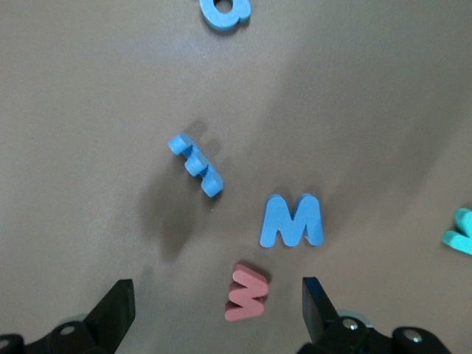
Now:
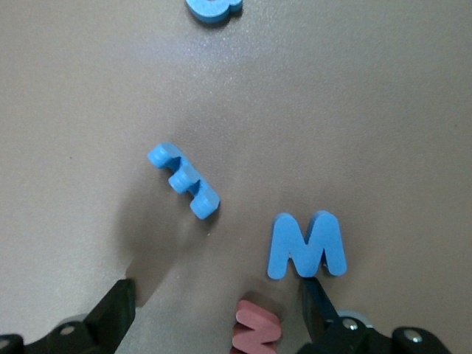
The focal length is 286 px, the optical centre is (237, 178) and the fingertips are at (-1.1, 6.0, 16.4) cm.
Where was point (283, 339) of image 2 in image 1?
[270, 295]
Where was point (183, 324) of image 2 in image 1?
[188, 283]
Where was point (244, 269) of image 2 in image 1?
[241, 238]
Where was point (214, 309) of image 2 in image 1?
[215, 270]
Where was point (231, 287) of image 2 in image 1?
[229, 252]
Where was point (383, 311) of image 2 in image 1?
[350, 275]
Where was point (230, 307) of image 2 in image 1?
[228, 269]
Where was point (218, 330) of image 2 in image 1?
[217, 288]
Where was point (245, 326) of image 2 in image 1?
[240, 284]
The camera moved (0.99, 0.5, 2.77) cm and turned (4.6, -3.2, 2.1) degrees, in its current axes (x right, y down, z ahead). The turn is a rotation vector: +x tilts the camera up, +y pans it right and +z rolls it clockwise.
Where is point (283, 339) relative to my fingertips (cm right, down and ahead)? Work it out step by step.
Match in image 1: (270, 295)
Lens distortion: small
Without the rotation = (270, 295) rotated by (-4.6, 3.2, -2.1) degrees = (293, 322)
Disparity in y = 322 - 339 = -17 px
Pixels from centre = 322 - 178 = 144 px
Depth = (focal length · move down - pixels from centre · move ahead) / disparity = (286 · 0.5 - 144 · 2.77) / (-17) = (143 - 398.88) / (-17) = -255.88 / (-17) = 15.1 cm
Right of the camera = (x - centre x) · depth / focal length = (283 - 237) · 15.1 / 286 = 2.4 cm
Down from the camera = (y - centre y) · depth / focal length = (339 - 178) · 15.1 / 286 = 8.5 cm
From the fingertips = (right, down, depth) - fingertips = (2.4, 8.5, 15.1) - (-1.1, 6.0, 16.4) = (3.5, 2.5, -1.3) cm
Between the fingers? no
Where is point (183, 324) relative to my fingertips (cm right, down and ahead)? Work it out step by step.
Match in image 1: (188, 283)
Lens distortion: small
Without the rotation = (188, 283) rotated by (-4.6, 3.2, -2.1) degrees = (207, 310)
Disparity in x = 207 - 183 = 24 px
Pixels from centre = 207 - 237 = -30 px
Depth = (focal length · move right - pixels from centre · move ahead) / disparity = (286 · 0.99 - (-30) · 2.77) / 24 = (283.14 - (-83.1)) / 24 = 366.24 / 24 = 15.3 cm
Right of the camera = (x - centre x) · depth / focal length = (183 - 237) · 15.3 / 286 = -2.9 cm
Down from the camera = (y - centre y) · depth / focal length = (324 - 178) · 15.3 / 286 = 7.8 cm
From the fingertips = (right, down, depth) - fingertips = (-2.9, 7.8, 15.3) - (-1.1, 6.0, 16.4) = (-1.8, 1.8, -1.1) cm
Between the fingers? maybe
